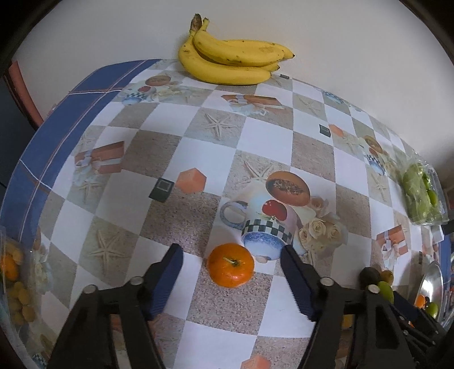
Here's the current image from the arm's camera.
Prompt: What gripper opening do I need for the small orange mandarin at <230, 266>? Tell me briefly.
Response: Width-wise, the small orange mandarin at <230, 266> comes in at 3.6 centimeters.

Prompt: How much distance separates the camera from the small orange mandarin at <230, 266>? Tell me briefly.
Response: From the lens, the small orange mandarin at <230, 266> is about 12.3 centimeters away.

